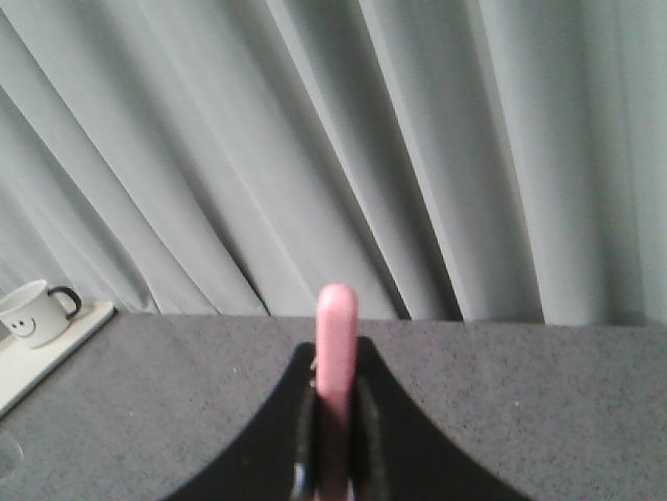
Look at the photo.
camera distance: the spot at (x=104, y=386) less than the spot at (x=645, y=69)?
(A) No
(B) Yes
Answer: (A) No
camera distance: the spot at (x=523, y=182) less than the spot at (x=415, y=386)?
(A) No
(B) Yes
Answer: (B) Yes
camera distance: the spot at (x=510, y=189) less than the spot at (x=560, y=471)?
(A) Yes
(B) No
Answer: (B) No
